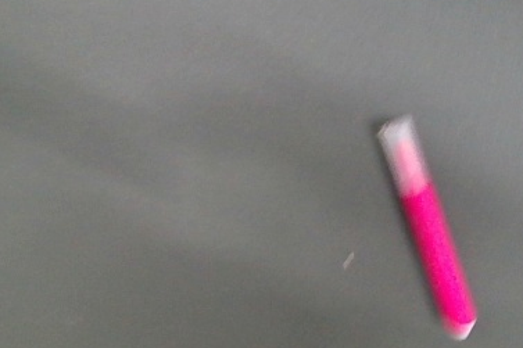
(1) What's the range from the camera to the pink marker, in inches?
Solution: 11.1 inches
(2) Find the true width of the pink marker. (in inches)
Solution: 0.7 inches
